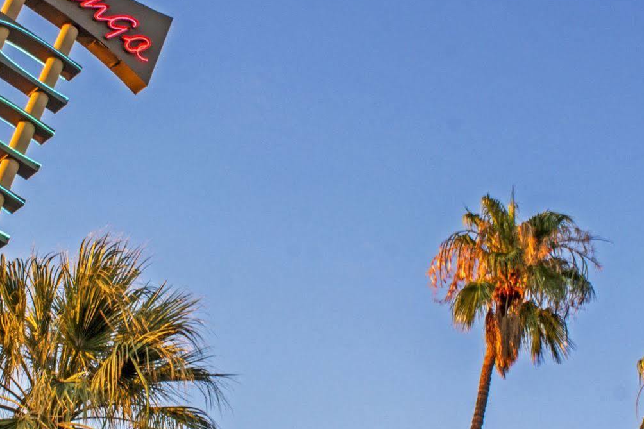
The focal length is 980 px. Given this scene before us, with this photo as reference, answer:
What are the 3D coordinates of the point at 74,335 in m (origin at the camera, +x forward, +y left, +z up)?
(12.66, 3.22, -1.58)

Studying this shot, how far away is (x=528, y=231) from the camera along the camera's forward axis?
76.1 feet

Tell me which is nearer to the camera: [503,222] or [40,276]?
[40,276]

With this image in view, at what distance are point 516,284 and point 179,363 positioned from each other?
11788mm

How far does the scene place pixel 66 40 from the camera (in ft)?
75.3

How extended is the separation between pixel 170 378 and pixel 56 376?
4.77 feet

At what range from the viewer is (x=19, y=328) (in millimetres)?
12460

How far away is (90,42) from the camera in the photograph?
77.6 feet

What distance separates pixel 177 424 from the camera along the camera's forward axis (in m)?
12.2

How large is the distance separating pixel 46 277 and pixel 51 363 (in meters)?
1.13

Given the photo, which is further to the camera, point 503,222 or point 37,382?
point 503,222

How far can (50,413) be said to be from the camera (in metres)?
11.8

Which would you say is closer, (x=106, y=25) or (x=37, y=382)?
(x=37, y=382)

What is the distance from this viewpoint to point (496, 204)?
23945mm

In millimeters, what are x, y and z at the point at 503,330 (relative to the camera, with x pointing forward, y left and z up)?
(22005, -4019, -2576)

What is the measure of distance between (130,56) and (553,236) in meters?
11.1

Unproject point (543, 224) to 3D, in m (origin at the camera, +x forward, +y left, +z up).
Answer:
(23.35, -5.18, -0.23)

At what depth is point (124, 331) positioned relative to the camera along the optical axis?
12732mm

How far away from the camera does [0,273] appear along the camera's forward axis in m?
12.9

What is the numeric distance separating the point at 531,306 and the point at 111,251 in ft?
39.4

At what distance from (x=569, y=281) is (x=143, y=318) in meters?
12.6
